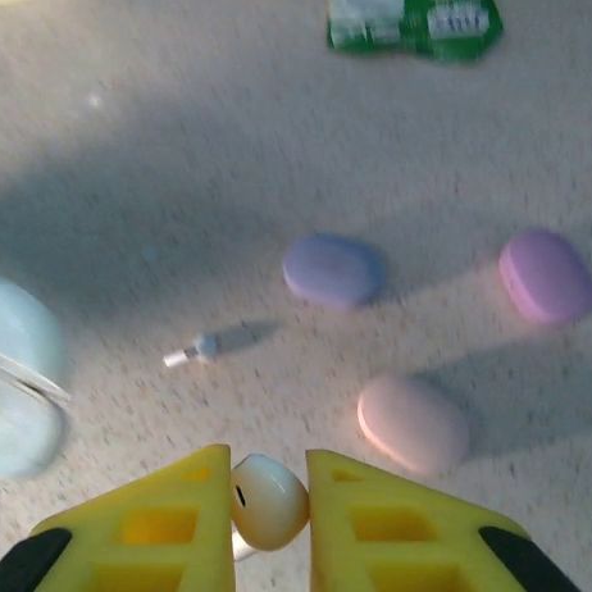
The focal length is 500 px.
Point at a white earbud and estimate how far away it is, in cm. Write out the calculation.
Location: (271, 505)
Edge pixels: (269, 457), (270, 551)
Size in pixels = √((270 − 269)² + (551 − 457)²) = 94 px
Actual size ≈ 1.6 cm
Depth = focal length × actual size / size in pixels = 500 × 1.6 / 94 = 8.5 cm
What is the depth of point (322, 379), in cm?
29.8
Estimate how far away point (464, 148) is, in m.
0.36
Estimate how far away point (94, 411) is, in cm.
29.8
